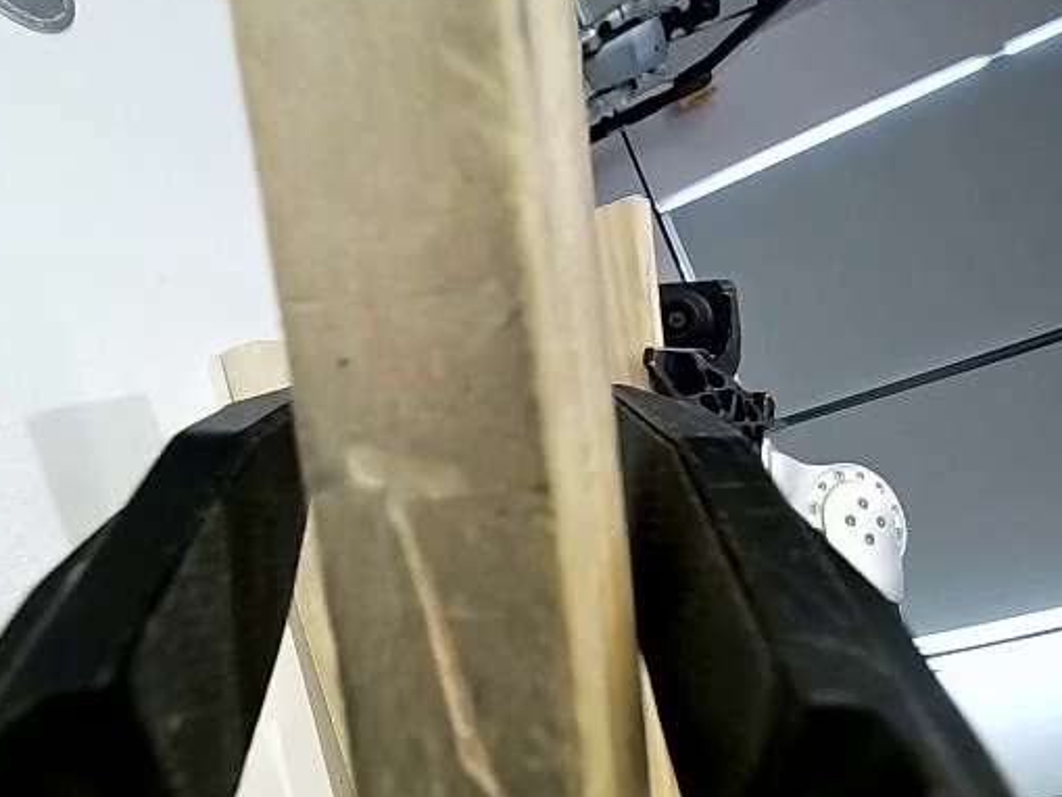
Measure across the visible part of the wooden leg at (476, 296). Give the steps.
True span ~ 2.9 cm
Opposite edges: (284, 318), (595, 284)
Span in pixels = sqrt((595 - 284)**2 + (318 - 284)**2) = 313 px
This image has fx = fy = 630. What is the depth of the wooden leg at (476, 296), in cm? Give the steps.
Distance = focal length * true span / span in pixels = 630 * 2.9 / 313 = 5.8 cm
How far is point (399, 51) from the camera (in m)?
0.053
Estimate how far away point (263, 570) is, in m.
0.072
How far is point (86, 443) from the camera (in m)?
0.218
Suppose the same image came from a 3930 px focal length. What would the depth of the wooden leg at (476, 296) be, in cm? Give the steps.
Distance = focal length * true span / span in pixels = 3930 * 2.9 / 313 = 36.4 cm
